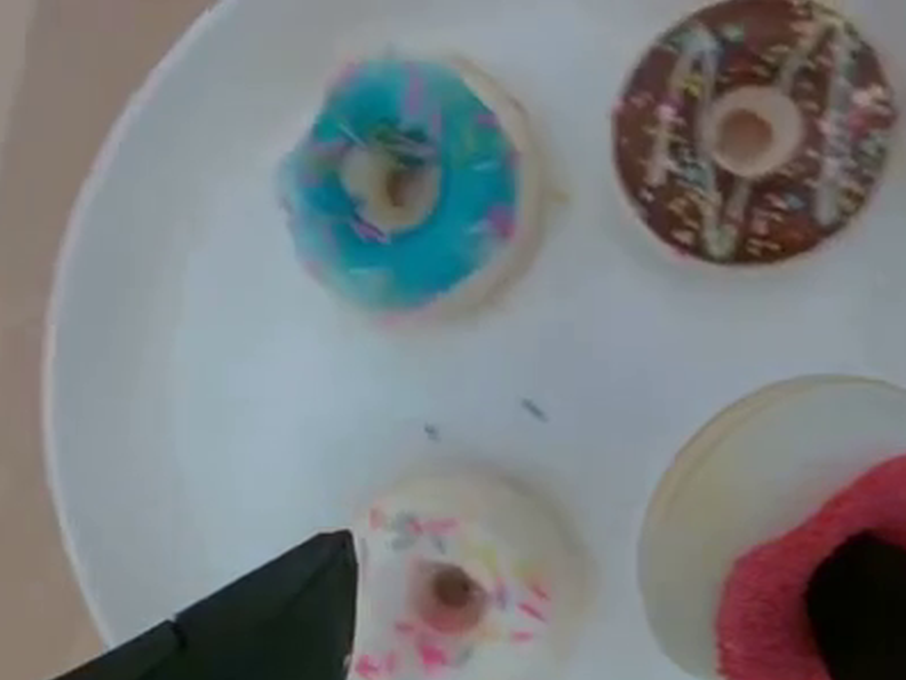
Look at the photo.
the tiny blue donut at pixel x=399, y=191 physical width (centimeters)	5.0
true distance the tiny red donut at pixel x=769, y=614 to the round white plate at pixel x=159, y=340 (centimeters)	12.8
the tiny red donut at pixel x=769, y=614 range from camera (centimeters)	10.0
